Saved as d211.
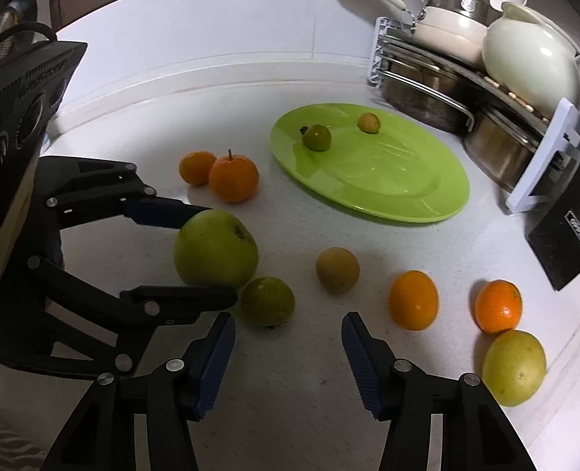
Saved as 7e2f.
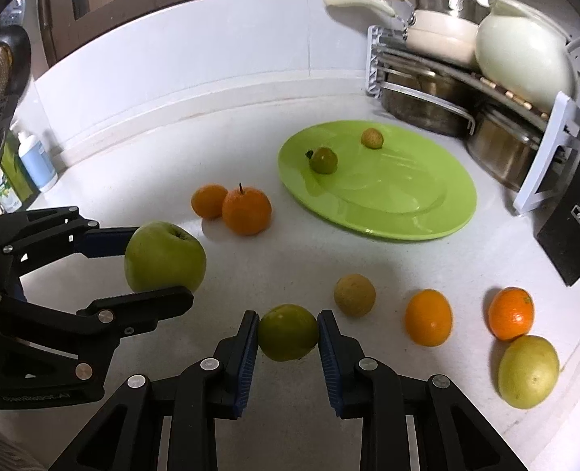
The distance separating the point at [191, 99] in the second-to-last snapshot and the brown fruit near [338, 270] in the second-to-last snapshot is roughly 397 millimeters.
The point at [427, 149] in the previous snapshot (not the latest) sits 261 millimeters from the camera.
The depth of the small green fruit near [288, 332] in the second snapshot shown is 103 millimeters.
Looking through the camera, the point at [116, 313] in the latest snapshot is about 86 millimeters away.
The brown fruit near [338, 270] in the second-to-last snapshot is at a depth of 141 millimeters.
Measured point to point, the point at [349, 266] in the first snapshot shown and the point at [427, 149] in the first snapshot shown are 220 millimeters apart.
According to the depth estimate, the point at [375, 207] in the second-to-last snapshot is 179 millimeters from the camera.
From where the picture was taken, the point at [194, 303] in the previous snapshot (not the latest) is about 109 millimeters away.
